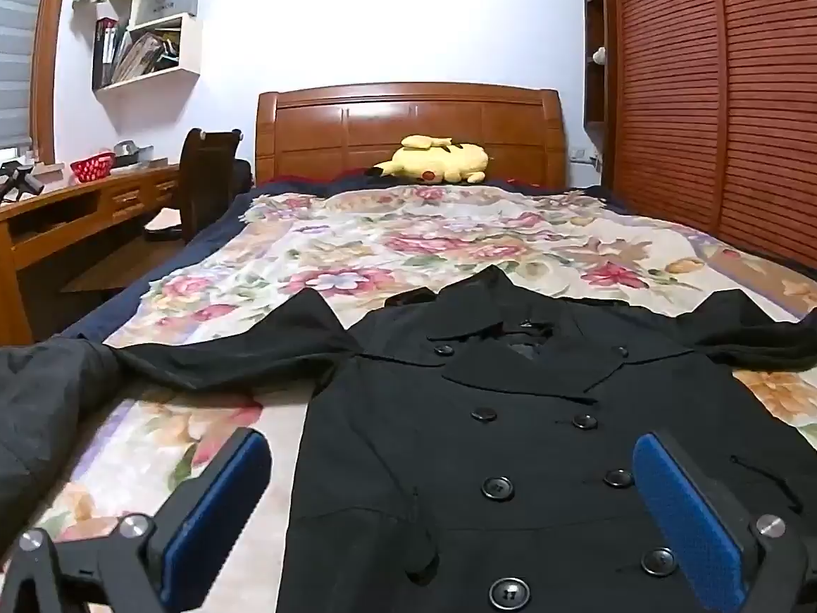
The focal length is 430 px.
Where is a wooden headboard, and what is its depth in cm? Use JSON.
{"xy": [318, 133], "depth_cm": 180.3}
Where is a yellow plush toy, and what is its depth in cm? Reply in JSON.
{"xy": [424, 158], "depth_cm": 169.6}
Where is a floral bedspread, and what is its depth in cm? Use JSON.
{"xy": [361, 248], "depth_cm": 100.4}
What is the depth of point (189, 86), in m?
1.667
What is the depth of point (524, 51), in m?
1.869
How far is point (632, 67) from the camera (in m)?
1.460
